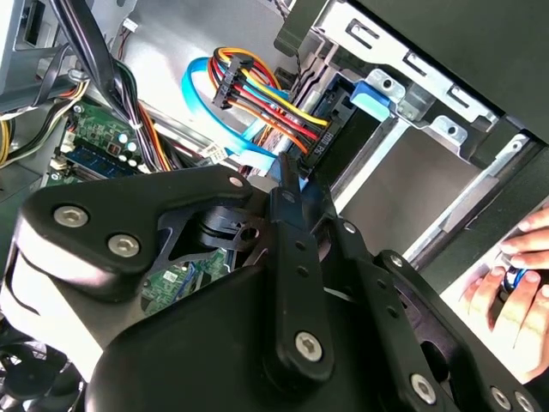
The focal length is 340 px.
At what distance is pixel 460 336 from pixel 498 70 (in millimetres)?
95

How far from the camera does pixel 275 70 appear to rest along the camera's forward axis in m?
0.27

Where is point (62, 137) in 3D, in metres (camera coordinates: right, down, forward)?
(-0.186, -0.058, 0.296)

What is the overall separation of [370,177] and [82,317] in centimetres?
26.9

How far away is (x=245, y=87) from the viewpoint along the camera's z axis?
0.485ft

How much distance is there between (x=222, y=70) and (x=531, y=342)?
39.2cm

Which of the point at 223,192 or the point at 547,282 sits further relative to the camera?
the point at 547,282

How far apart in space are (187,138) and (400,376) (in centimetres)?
28.1

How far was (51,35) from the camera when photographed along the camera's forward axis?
10.48 inches

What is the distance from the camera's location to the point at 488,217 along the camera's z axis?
0.483 ft

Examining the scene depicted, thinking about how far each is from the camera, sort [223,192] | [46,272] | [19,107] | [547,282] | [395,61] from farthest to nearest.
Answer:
[547,282] → [19,107] → [395,61] → [223,192] → [46,272]

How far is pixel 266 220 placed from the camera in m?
0.11

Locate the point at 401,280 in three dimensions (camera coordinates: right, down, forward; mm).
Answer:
(42, 25, 110)

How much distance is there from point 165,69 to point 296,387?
11.31 inches

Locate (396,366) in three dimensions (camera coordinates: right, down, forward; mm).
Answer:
(25, 33, 68)

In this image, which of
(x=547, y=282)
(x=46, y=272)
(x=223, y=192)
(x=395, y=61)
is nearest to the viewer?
(x=46, y=272)

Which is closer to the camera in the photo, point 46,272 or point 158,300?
point 46,272

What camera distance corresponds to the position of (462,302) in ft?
1.30

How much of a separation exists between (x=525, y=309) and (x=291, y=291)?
373 millimetres

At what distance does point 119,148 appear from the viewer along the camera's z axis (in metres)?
0.29

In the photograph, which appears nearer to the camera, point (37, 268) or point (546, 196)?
point (37, 268)

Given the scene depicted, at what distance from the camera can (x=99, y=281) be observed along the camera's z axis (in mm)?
65

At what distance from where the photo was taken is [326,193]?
141mm
